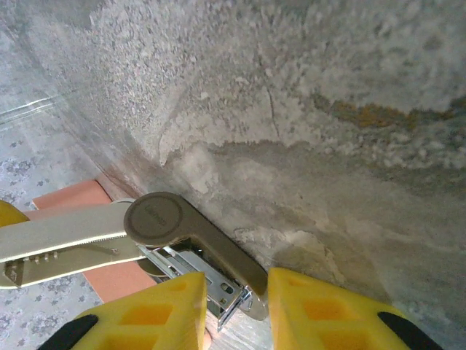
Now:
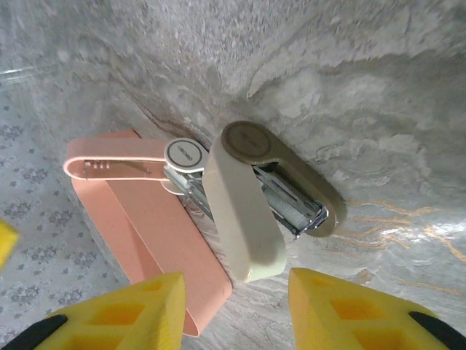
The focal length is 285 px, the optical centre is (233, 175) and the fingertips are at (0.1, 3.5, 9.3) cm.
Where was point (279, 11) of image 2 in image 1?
[156, 81]
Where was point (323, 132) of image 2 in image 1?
[233, 213]
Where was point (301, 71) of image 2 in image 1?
[194, 147]
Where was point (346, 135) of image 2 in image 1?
[253, 221]
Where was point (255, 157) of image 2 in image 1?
[156, 239]
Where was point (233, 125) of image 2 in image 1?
[142, 200]
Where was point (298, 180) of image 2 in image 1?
[214, 259]
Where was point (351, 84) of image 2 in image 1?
[240, 167]
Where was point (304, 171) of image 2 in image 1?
[226, 249]
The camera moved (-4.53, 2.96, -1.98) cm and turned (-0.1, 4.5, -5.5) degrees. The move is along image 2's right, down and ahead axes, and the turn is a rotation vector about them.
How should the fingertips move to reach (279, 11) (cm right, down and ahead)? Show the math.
In image 1: (156, 81)
Lens distortion: small
With the camera's turn undone = (156, 81) rotated by (0.1, -4.5, 5.5) degrees = (141, 70)
Disparity in x = 141 - 279 = -138 px
Pixels from centre = 141 - 233 = -92 px
Depth = (focal length * move right - pixels from centre * move ahead) / disparity = (285 * (-4.53) - (-92) * (-1.98)) / (-138) = (-1291.05 - 182.16) / (-138) = -1473.21 / (-138) = 10.7 cm
Right of the camera = (x - centre x) * depth / focal length = (279 - 233) * 10.7 / 285 = 1.7 cm
Down from the camera = (y - centre y) * depth / focal length = (11 - 175) * 10.7 / 285 = -6.2 cm
Offset = (right, down, depth) - fingertips = (1.7, -6.2, 10.7) - (0.1, 3.5, 9.3) = (1.6, -9.7, 1.4) cm
Between the fingers? no
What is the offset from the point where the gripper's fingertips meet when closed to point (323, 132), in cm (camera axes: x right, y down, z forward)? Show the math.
In image 1: (233, 213)
Lens distortion: small
With the camera's turn undone = (233, 213) rotated by (0.1, -4.5, 5.5) degrees = (207, 211)
Disparity in x = 207 - 323 = -116 px
Pixels from centre = 207 - 233 = -26 px
Depth = (focal length * move right - pixels from centre * move ahead) / disparity = (285 * (-4.53) - (-26) * (-1.98)) / (-116) = (-1291.05 - 51.48) / (-116) = -1342.53 / (-116) = 11.6 cm
Right of the camera = (x - centre x) * depth / focal length = (323 - 233) * 11.6 / 285 = 3.7 cm
Down from the camera = (y - centre y) * depth / focal length = (132 - 175) * 11.6 / 285 = -1.8 cm
Offset = (right, down, depth) - fingertips = (3.7, -1.8, 11.6) - (0.1, 3.5, 9.3) = (3.6, -5.3, 2.3) cm
Between the fingers? no
